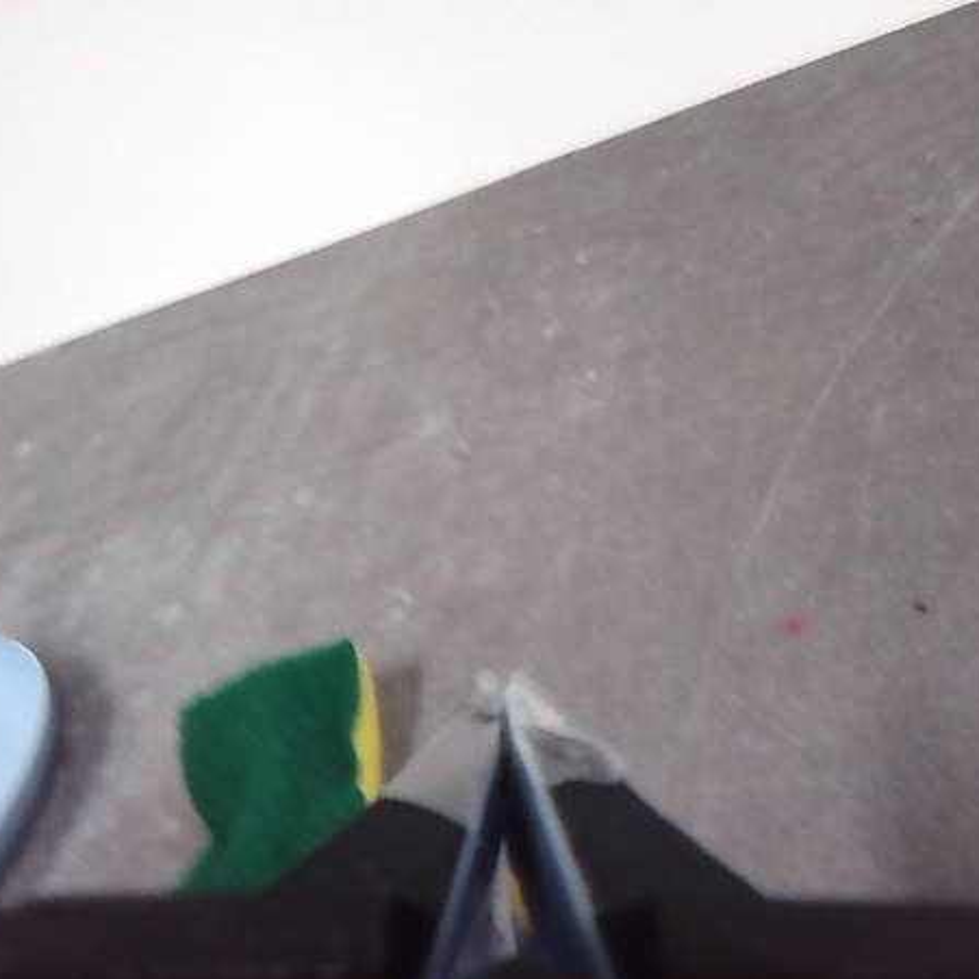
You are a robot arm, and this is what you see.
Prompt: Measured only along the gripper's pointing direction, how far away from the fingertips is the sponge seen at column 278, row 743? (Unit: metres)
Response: about 0.163 metres

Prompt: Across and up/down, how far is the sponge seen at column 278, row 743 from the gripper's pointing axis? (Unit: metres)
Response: left by 0.073 metres, down by 0.109 metres

